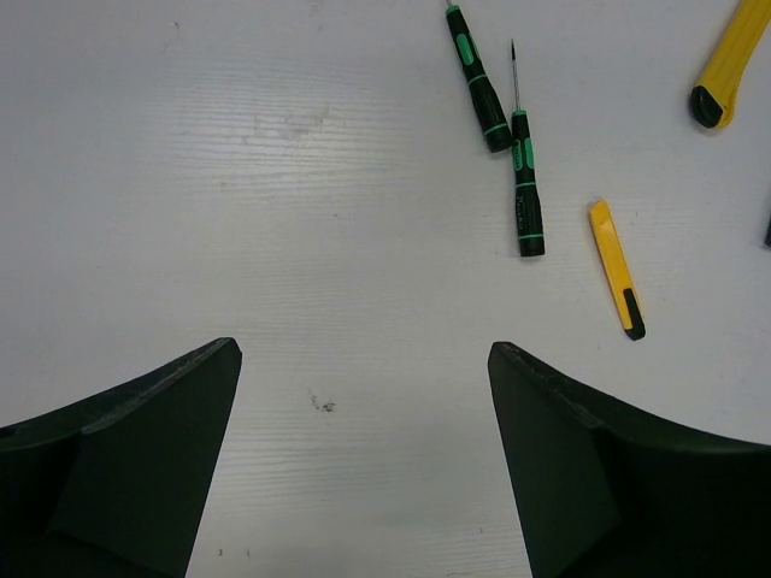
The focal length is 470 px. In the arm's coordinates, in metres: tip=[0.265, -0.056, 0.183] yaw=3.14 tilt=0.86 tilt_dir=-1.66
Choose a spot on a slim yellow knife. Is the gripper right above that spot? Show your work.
Slim yellow knife: at (618, 267)
Spot straight below the gripper: (346, 315)
Offset right in the picture ≈ 0.187 m
Offset up in the picture ≈ 0.034 m
Picture right, in the arm's axes = (cos(yaw), sin(yaw)) = (cos(3.14), sin(3.14)) = (-1.000, 0.002)
Picture up, in the arm's axes = (-sin(yaw), cos(yaw)) = (-0.002, -1.000)
Move = offset right × picture right + offset up × picture up = 0.187 × (-1.000, 0.002) + 0.034 × (-0.002, -1.000) = (-0.187, -0.034) m
New position = tip + move = (0.265, -0.056) + (-0.187, -0.034) = (0.078, -0.090) m
Length of the move = √((-0.187)² + (-0.034)²) = 0.190 m
Lined up (within 0.02 m)? 0.190 ≥ 0.02, so no
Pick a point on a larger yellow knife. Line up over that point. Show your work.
Larger yellow knife: at (729, 66)
Spot straight below the gripper: (346, 315)
Offset right in the picture ≈ 0.259 m
Offset up in the picture ≈ 0.171 m
Picture right, in the arm's axes = (cos(yaw), sin(yaw)) = (cos(3.14), sin(3.14)) = (-1.000, 0.002)
Picture up, in the arm's axes = (-sin(yaw), cos(yaw)) = (-0.002, -1.000)
Move = offset right × picture right + offset up × picture up = 0.259 × (-1.000, 0.002) + 0.171 × (-0.002, -1.000) = (-0.259, -0.170) m
New position = tip + move = (0.265, -0.056) + (-0.259, -0.170) = (0.006, -0.226) m
Length of the move = √((-0.259)² + (-0.170)²) = 0.310 m
Lined up before the move (within 0.02 m)? 0.310 ≥ 0.02, so no
